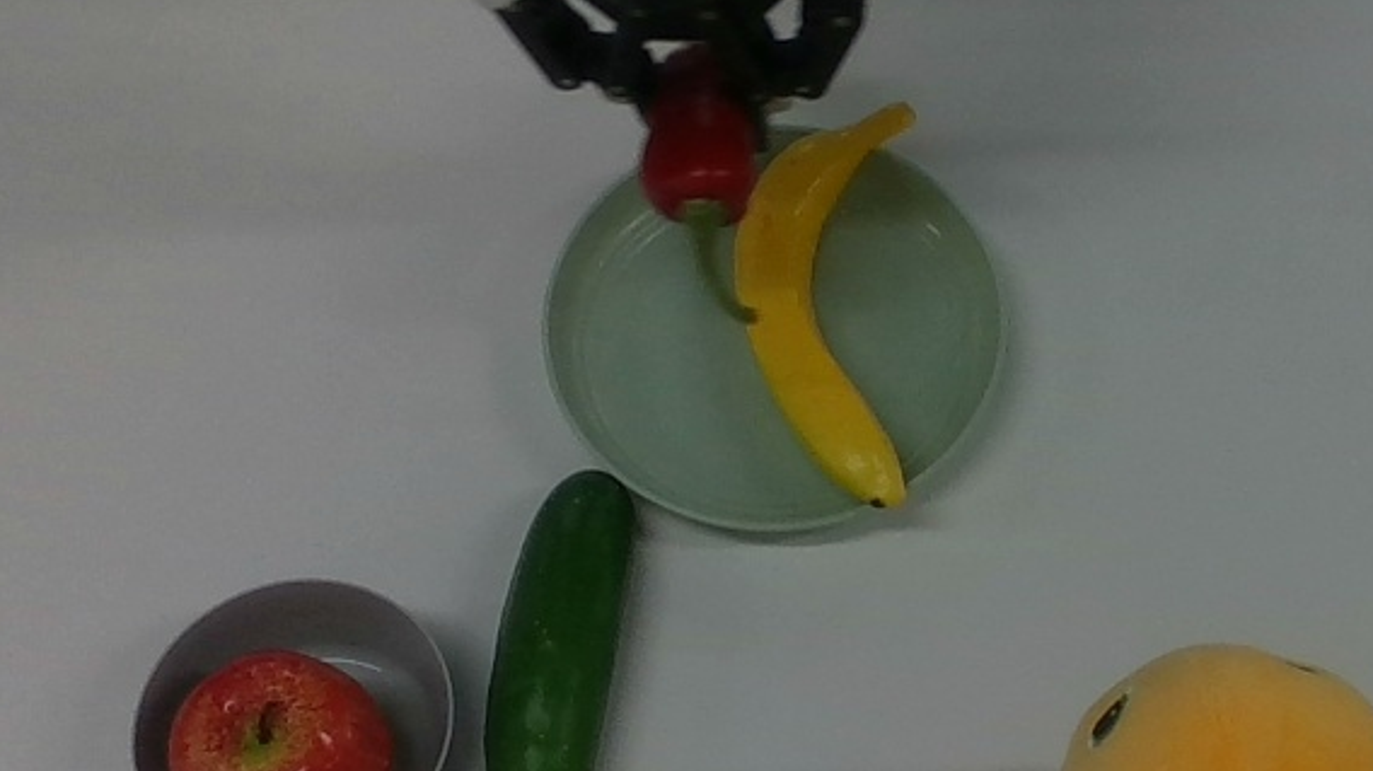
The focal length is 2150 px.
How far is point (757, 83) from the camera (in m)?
0.81
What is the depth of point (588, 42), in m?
0.82
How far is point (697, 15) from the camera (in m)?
0.76
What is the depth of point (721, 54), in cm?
78.7
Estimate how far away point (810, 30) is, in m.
0.78
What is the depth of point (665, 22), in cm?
78.3
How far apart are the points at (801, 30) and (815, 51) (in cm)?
2.6
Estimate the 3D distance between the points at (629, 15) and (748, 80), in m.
0.06
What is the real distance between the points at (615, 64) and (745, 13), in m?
0.06
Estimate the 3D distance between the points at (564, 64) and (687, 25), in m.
0.06
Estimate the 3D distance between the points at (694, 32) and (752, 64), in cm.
3.2
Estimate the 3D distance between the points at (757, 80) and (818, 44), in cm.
3.5
